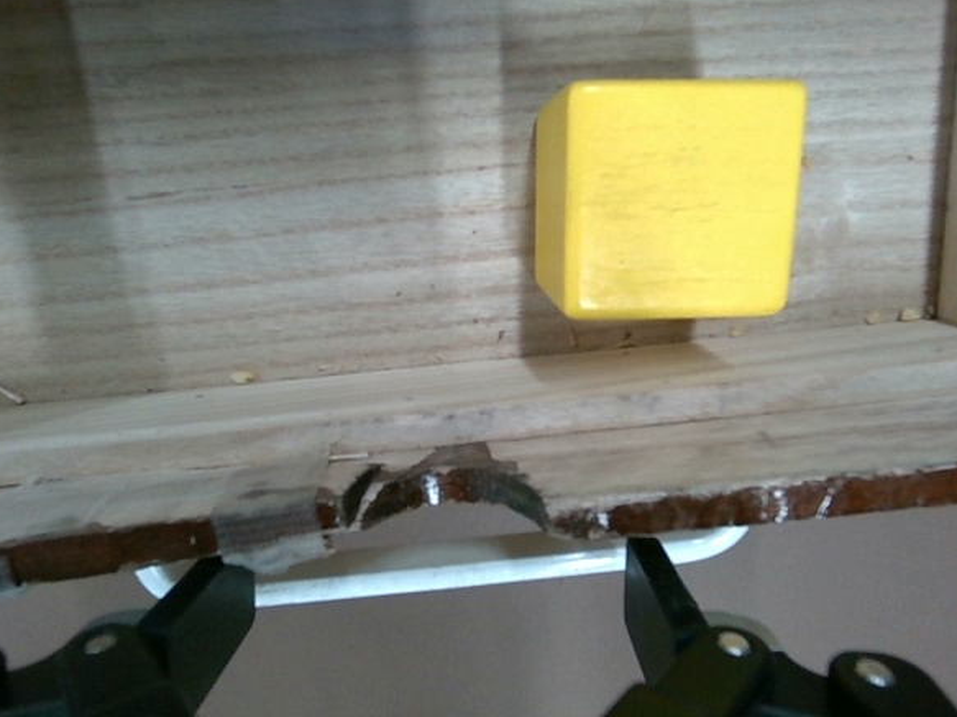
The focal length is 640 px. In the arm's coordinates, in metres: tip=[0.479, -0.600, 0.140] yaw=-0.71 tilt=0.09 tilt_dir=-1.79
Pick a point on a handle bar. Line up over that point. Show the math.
Handle bar: at (440, 570)
Spot straight below the gripper: (441, 489)
Error right in the picture ≈ 0.000 m
Error up in the picture ≈ -0.015 m
Picture right, in the arm's axes = (cos(yaw), sin(yaw)) = (cos(-0.71), sin(-0.71)) = (0.758, -0.652)
Picture up, in the arm's axes = (-sin(yaw), cos(yaw)) = (0.652, 0.758)
Move = error right × picture right + error up × picture up = 0.000 × (0.758, -0.652) + (-0.015) × (0.652, 0.758) = (-0.010, -0.011) m
New position = tip + move = (0.479, -0.600) + (-0.010, -0.011) = (0.469, -0.611) m
Distance to move = √((-0.010)² + (-0.011)²) = 0.015 m
Already lined up (within 0.02 m)? 0.015 < 0.02, so yes
